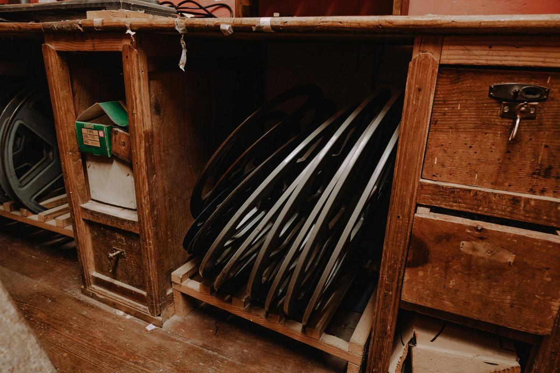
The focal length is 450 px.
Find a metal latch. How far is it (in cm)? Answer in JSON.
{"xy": [518, 101], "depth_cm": 76.2}
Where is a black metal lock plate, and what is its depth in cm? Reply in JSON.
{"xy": [518, 92], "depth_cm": 75.8}
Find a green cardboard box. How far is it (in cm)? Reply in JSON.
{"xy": [100, 126], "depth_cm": 116.1}
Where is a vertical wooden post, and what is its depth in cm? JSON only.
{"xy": [143, 169], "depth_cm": 111.3}
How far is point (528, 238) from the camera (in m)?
0.789
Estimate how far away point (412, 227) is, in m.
0.884
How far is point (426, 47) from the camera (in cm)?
80.2
